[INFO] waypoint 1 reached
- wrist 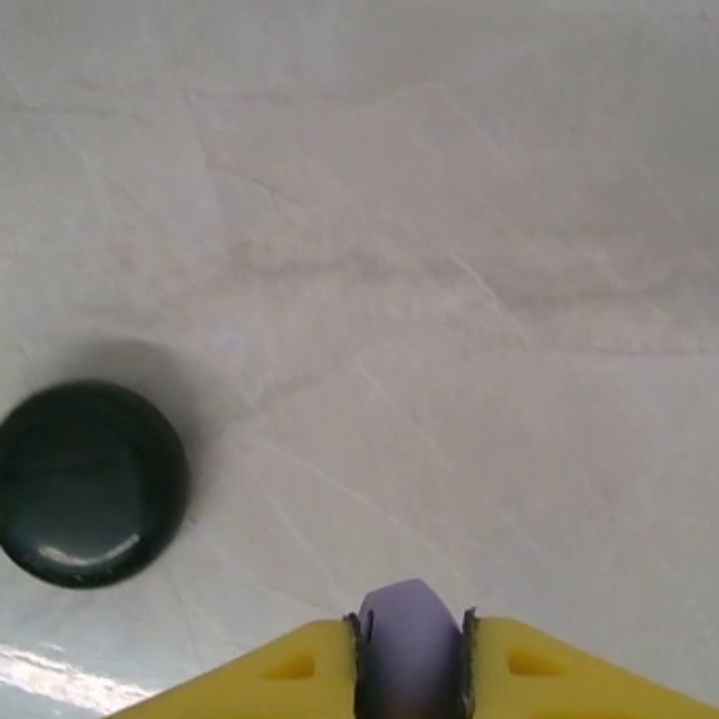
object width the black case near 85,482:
0.048 meters
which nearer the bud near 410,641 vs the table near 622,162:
the bud
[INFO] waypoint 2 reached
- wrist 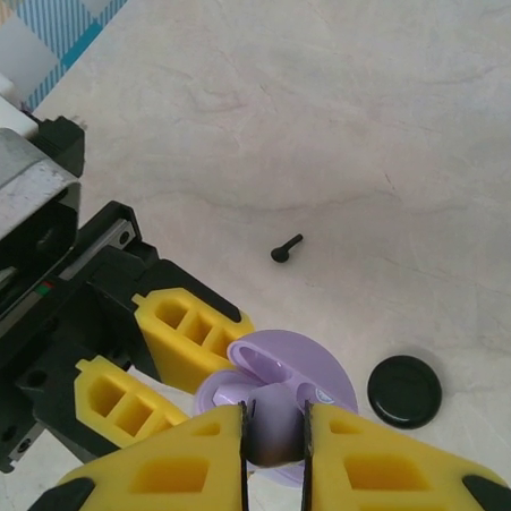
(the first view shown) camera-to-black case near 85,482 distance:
0.190 meters
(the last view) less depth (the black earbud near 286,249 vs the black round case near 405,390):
the black round case
